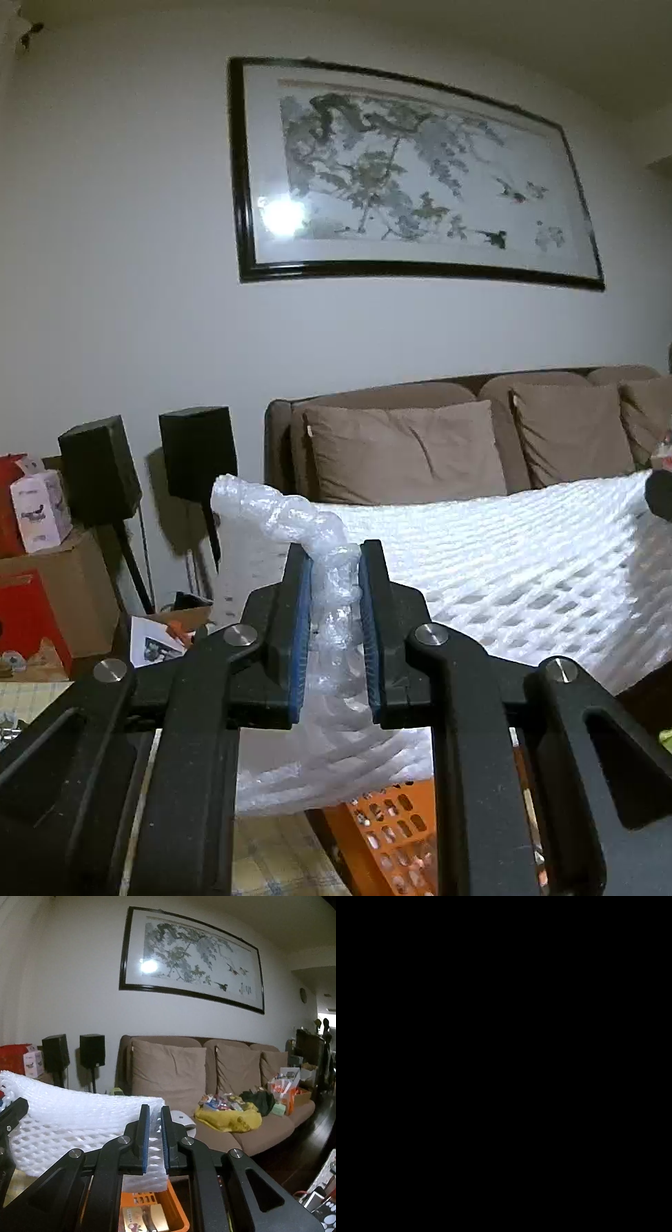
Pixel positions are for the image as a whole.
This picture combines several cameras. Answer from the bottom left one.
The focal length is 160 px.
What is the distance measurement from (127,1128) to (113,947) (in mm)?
1461

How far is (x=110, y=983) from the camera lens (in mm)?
1099

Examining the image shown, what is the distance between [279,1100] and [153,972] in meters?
1.456

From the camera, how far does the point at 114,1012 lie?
1161mm

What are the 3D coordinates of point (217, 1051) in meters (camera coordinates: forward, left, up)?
(1.262, -0.405, 0.101)

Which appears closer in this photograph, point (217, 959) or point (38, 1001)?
point (38, 1001)

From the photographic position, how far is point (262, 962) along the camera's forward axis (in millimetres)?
1599

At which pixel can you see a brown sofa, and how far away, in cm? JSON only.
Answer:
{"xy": [210, 1077], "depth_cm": 122.8}

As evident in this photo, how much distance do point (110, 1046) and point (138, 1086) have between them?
0.456m

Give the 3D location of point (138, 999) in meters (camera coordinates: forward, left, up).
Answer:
(1.204, 0.232, 0.523)

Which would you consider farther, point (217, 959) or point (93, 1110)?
point (217, 959)

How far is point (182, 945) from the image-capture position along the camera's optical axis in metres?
1.219

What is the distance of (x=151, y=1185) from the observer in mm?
100

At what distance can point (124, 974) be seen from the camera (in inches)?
44.04

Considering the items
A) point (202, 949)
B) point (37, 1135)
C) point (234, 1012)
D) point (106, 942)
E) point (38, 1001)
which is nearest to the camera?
point (37, 1135)

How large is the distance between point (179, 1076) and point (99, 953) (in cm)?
119.0

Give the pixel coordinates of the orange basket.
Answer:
[179,1214]

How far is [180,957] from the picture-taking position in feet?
4.072

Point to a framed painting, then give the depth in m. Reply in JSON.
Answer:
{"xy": [192, 960], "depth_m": 1.283}

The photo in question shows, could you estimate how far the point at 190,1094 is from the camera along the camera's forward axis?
1059mm
